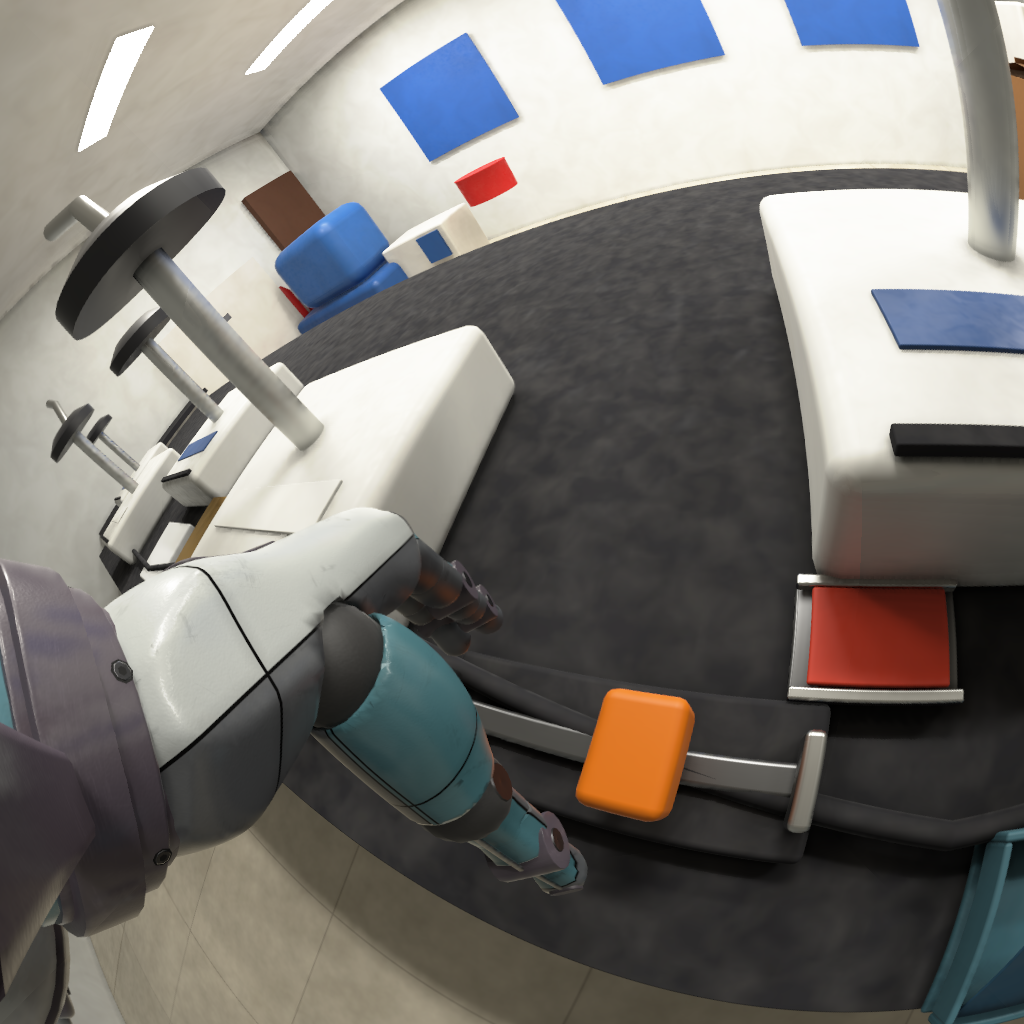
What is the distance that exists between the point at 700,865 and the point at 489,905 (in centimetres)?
19.5

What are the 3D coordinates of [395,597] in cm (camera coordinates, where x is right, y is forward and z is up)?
(-3.6, 13.1, -2.6)

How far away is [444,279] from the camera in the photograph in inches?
57.22

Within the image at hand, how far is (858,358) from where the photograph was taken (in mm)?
258

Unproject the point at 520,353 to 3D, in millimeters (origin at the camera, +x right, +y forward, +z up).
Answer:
(17, 836, 311)

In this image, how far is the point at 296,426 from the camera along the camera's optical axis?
64.4 centimetres

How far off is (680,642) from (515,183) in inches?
159.91

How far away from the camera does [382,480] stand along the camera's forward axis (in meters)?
0.510

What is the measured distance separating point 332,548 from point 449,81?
543.6cm

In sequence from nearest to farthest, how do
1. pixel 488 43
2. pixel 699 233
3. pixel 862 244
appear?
1. pixel 862 244
2. pixel 699 233
3. pixel 488 43

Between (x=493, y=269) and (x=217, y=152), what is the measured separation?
18.701ft

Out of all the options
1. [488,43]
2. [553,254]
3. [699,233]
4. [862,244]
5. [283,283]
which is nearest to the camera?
[862,244]

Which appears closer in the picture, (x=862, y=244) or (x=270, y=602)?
(x=270, y=602)

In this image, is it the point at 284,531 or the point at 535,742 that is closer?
the point at 535,742

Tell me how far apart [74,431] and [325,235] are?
324.0cm

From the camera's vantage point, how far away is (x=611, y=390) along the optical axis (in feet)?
2.101

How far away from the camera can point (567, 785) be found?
12.69 inches

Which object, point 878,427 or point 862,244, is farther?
point 862,244

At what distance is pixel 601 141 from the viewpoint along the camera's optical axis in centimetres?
337.8

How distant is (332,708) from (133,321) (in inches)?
210.49

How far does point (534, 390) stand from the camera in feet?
2.407

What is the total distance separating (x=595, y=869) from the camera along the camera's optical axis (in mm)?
288

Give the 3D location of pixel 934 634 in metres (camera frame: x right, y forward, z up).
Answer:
(0.338, 0.232, -0.098)
